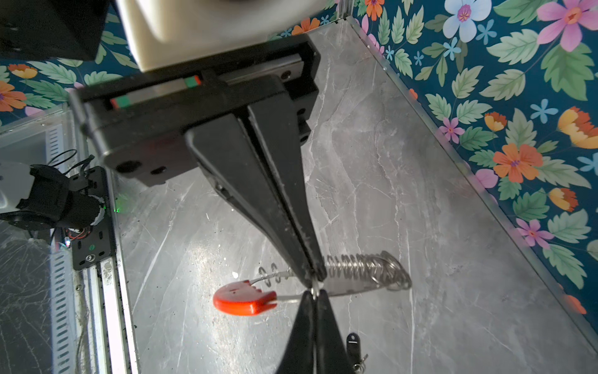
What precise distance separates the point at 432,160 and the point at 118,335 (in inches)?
27.02

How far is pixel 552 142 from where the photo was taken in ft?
1.089

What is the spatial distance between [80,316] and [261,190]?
54.1 cm

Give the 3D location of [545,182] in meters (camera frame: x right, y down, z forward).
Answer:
(0.399, 0.004, 0.361)

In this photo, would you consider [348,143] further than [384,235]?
Yes

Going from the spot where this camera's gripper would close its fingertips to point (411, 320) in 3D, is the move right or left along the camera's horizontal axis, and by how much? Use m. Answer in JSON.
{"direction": "right", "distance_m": 0.174}

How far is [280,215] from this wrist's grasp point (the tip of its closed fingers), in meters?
0.039

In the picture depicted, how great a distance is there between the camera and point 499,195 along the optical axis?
0.443m

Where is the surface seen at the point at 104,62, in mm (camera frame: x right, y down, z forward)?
(-516, -271, 516)

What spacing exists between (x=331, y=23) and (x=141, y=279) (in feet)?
2.597

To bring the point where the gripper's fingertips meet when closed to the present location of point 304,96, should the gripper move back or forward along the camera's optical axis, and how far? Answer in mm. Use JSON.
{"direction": "forward", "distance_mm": 25}

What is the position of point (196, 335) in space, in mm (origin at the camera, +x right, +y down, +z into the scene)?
(-206, 255, 367)

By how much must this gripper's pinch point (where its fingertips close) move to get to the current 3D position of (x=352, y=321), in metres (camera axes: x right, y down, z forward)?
(0.070, 0.184, 0.276)

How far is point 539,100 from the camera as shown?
0.328 meters

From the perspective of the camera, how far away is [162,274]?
0.401m

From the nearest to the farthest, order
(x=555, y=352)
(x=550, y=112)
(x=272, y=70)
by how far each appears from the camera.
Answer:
(x=272, y=70), (x=550, y=112), (x=555, y=352)

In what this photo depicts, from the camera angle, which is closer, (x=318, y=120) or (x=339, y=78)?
(x=318, y=120)

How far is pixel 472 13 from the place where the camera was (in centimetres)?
36.6

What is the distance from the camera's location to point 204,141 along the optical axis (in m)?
0.079

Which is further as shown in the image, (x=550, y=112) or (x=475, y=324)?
(x=475, y=324)

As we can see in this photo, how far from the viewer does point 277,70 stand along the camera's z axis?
103 mm

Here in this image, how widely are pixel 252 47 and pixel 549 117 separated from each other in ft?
1.499

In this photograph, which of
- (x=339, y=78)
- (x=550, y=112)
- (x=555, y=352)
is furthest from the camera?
(x=339, y=78)

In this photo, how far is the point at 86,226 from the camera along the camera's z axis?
0.411 m

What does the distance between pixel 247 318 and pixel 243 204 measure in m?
0.374

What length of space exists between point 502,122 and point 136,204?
0.745m

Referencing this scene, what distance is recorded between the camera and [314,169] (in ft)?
1.540
